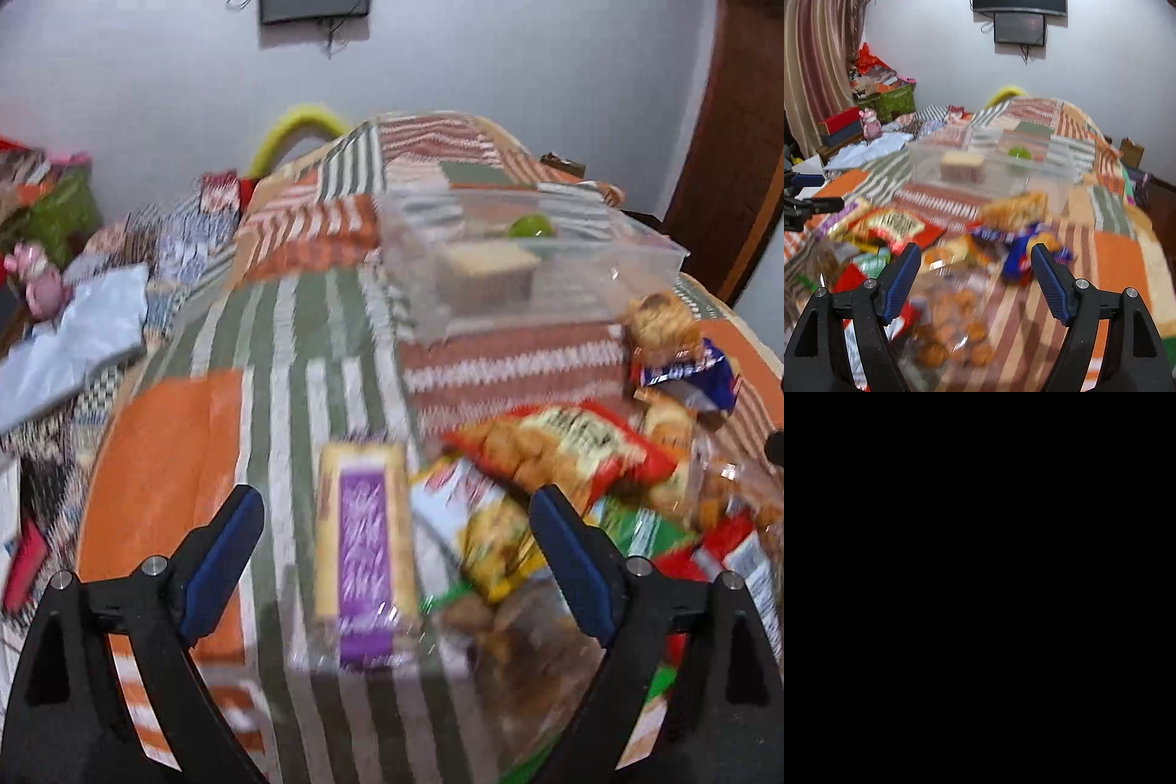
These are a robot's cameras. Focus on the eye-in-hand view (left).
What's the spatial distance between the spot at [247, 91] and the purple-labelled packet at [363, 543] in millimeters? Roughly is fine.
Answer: About 1576 mm
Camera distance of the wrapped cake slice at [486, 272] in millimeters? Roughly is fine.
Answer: About 221 mm
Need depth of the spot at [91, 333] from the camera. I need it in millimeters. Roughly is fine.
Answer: About 475 mm
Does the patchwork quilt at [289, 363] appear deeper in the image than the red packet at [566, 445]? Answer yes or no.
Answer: Yes
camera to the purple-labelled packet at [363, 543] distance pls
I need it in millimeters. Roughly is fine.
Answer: About 147 mm
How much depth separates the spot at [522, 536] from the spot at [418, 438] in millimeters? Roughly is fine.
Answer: About 63 mm
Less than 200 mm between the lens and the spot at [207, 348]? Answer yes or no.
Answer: No
